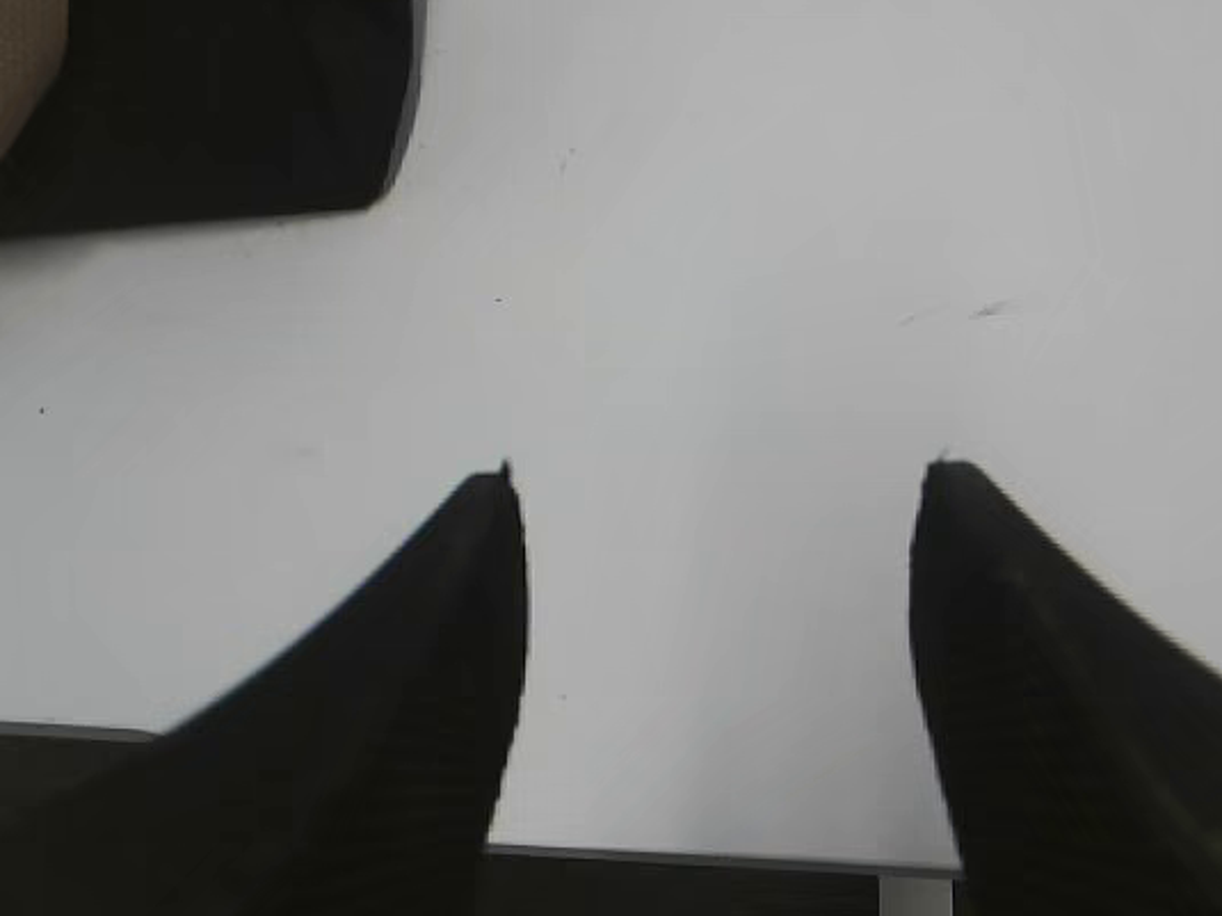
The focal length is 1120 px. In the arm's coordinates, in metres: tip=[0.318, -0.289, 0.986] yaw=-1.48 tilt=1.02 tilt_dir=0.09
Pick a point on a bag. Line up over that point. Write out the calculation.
Bag: pixel (208, 26)
Going straight down, the gripper lands at: (724, 864)
Offset right in the image ≈ -0.158 m
Offset up in the image ≈ 0.234 m
Image right, in the arm's axes = (cos(yaw), sin(yaw)) = (cos(-1.48), sin(-1.48)) = (0.091, -0.996)
Image up, in the arm's axes = (-sin(yaw), cos(yaw)) = (0.996, 0.091)
Move = offset right · image right + offset up · image up = -0.158 · (0.091, -0.996) + 0.234 · (0.996, 0.091) = (0.219, 0.179) m
Target = tip + move = (0.318, -0.289) + (0.219, 0.179) = (0.537, -0.110) m
Length of the move = √(0.219² + 0.179²) = 0.283 m
Lined up already (within 0.02 m)? 0.283 ≥ 0.02, so no
